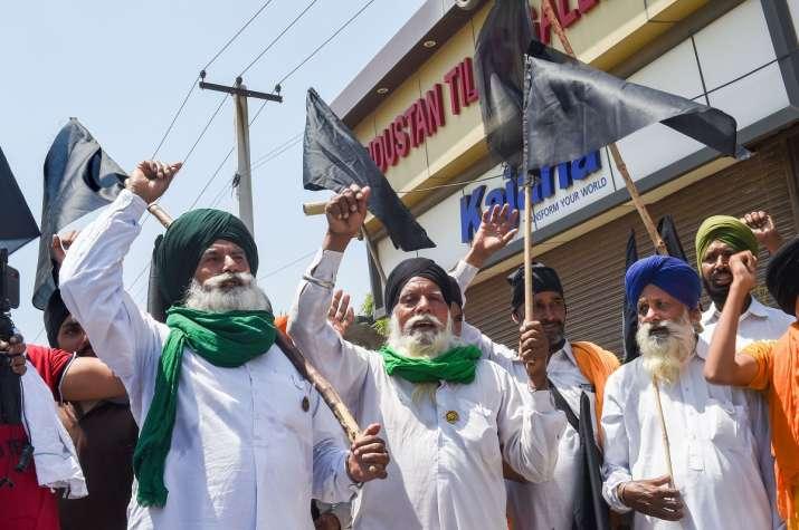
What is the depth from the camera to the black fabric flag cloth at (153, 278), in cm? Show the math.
Opposite edges: (157, 235), (157, 320)
True span across the line of sight ≈ 35.6 cm
Span in pixels = 320 - 235 = 85 px
Focal length ≈ 890 px
Distance from the camera = focal length * true span / span in pixels = 890 * 35.6 / 85 = 372.8 cm
